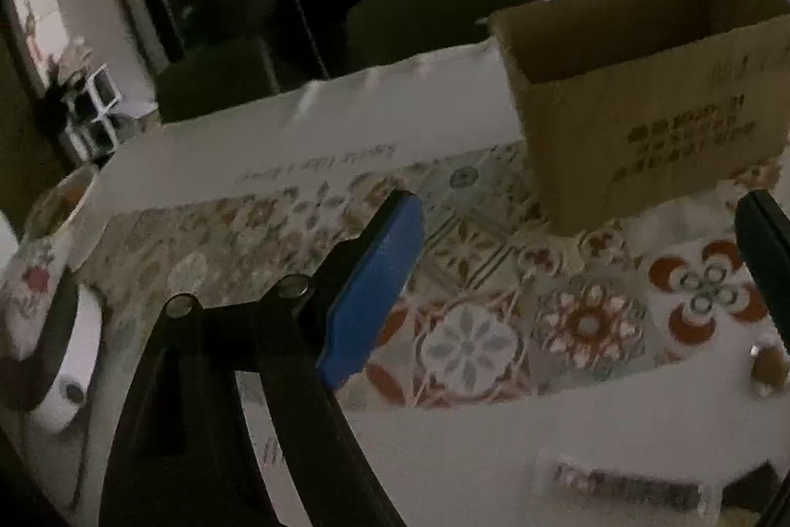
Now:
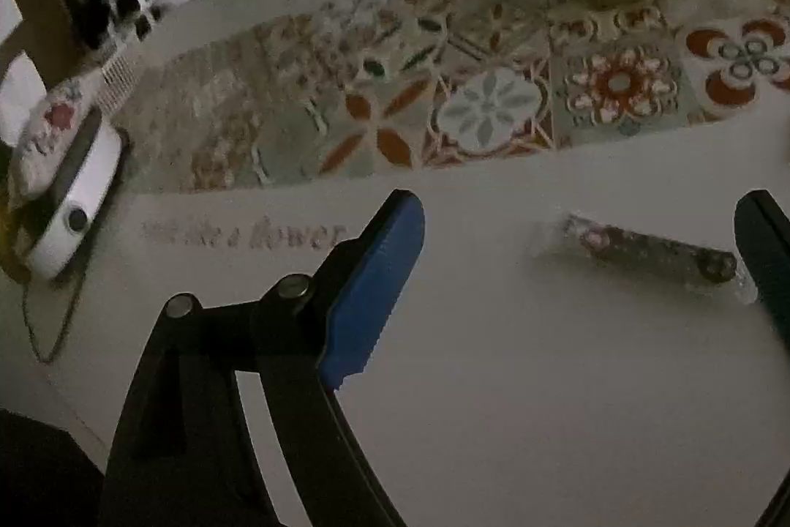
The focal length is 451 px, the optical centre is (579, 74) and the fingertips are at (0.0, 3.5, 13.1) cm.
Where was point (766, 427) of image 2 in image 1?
out of view
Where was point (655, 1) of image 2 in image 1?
[617, 222]
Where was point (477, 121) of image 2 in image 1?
[460, 363]
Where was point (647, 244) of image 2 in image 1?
[626, 486]
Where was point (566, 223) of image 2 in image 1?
[556, 471]
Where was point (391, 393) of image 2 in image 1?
out of view
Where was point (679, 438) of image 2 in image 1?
out of view
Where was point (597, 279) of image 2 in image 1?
[584, 515]
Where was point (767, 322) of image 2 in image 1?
out of view
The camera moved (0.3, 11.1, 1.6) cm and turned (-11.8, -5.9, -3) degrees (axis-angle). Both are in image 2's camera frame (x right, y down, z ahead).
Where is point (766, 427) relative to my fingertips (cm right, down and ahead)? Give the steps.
In image 1: out of view, so can't triangulate
Estimated depth ≈ 12.6 cm
Right of the camera ≈ 7.4 cm
Down from the camera ≈ 14.0 cm
From the fingertips = (right, down, depth) - fingertips = (7.4, 14.0, 12.6) - (0.0, 3.5, 13.1) = (7.4, 10.5, -0.5) cm
Between the fingers? no
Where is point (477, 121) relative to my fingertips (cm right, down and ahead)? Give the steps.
In image 1: (460, 363)
Lens distortion: too large to triangulate
Estimated depth ≈ 29.1 cm
Right of the camera = (x - centre x) × depth / focal length = (477 - 579) × 29.1 / 451 = -6.6 cm
Down from the camera = (y - centre y) × depth / focal length = (121 - 74) × 29.1 / 451 = 3.0 cm
From the fingertips = (right, down, depth) - fingertips = (-6.6, 3.0, 29.1) - (0.0, 3.5, 13.1) = (-6.6, -0.5, 16.0) cm
Between the fingers? no
